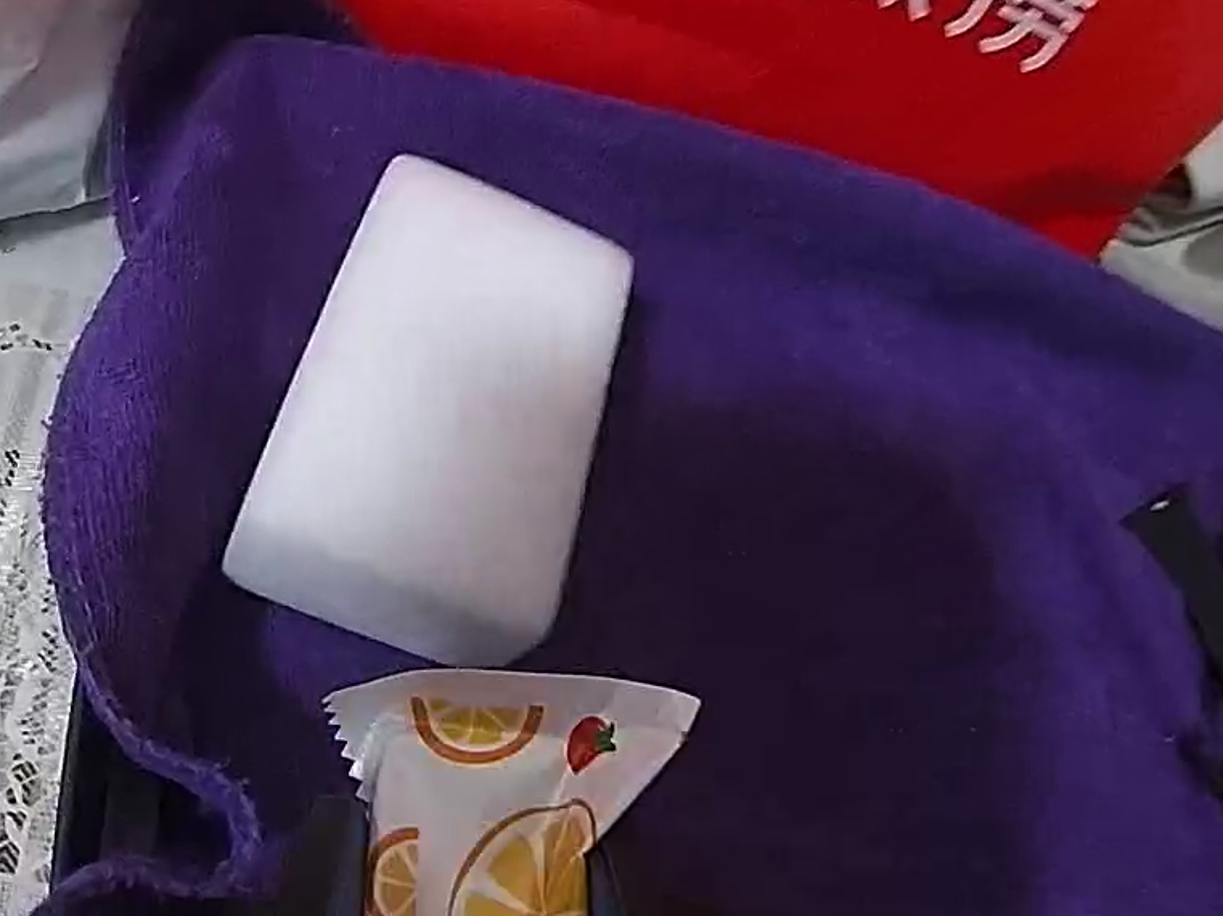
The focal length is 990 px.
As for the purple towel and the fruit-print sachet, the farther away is the purple towel.
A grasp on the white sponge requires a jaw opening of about 4.9 cm.
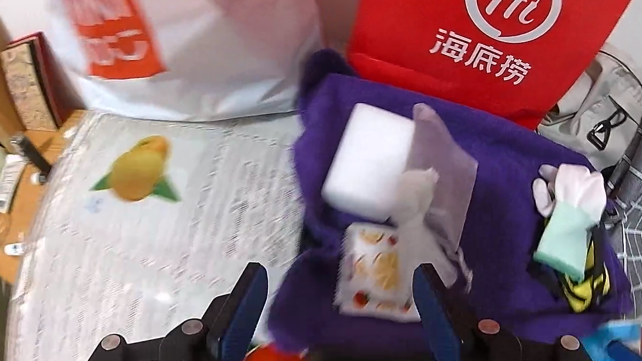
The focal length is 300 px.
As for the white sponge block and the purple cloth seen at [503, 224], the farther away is the purple cloth.
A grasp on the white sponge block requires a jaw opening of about 4.8 cm.
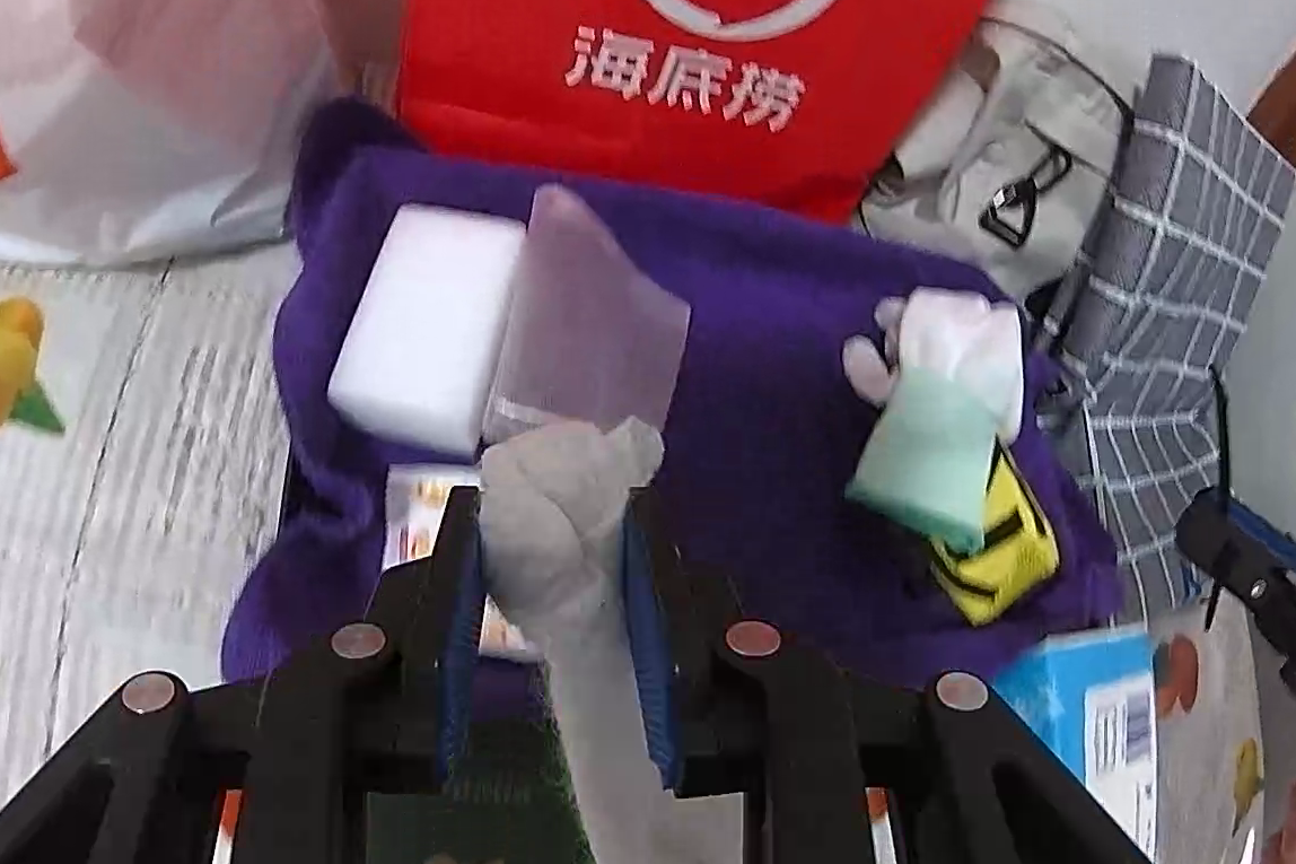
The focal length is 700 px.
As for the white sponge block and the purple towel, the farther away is the purple towel.
